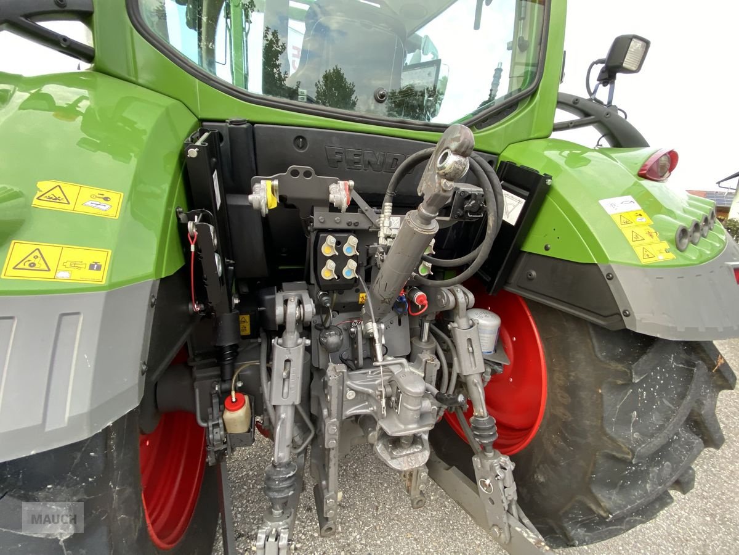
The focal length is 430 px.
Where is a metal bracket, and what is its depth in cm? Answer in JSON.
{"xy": [328, 445], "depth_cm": 127.9}
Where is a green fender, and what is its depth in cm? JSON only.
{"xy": [591, 221], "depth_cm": 115.8}
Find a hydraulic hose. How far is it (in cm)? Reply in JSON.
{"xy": [492, 214], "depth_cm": 105.5}
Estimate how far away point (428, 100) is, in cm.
143.0
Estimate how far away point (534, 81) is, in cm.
151.8
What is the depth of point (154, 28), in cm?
116.7
